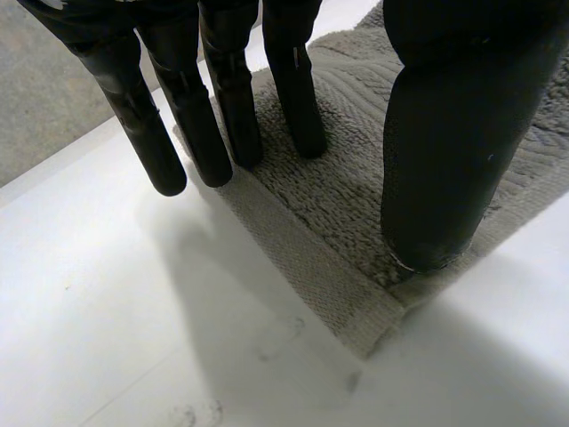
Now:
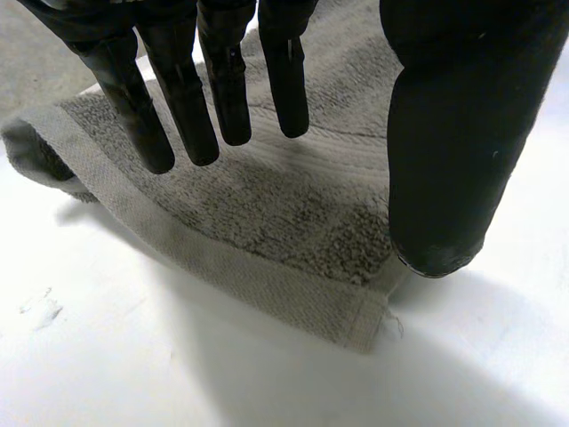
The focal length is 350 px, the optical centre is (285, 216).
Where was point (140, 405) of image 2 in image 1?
out of view
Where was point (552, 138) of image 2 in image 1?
out of view
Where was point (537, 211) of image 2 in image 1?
out of view
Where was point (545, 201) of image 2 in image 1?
out of view
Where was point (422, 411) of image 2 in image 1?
out of view
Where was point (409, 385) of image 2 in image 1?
out of view
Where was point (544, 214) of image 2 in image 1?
out of view
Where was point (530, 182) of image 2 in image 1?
out of view
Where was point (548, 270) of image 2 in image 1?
out of view
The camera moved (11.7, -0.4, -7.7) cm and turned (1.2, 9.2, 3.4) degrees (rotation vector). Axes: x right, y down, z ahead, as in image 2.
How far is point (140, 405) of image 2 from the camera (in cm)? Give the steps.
In image 1: out of view, so can't triangulate
Depth ≈ 12.9 cm
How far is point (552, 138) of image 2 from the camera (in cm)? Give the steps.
In image 1: out of view, so can't triangulate
Depth ≈ 20.0 cm
